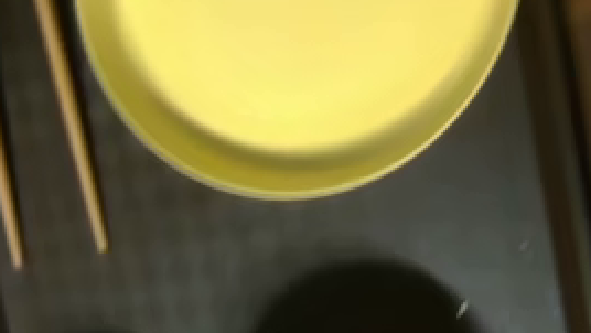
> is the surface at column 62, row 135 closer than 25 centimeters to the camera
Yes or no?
no
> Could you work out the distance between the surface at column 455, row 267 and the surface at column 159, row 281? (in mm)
Best guess: 136 millimeters.
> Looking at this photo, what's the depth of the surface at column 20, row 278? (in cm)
It's 36.3 centimeters away.
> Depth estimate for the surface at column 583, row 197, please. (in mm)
Around 263 millimeters.
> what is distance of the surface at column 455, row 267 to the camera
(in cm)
28.4 centimeters, roughly.
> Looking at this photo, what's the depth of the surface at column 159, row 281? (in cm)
33.3 centimeters from the camera.
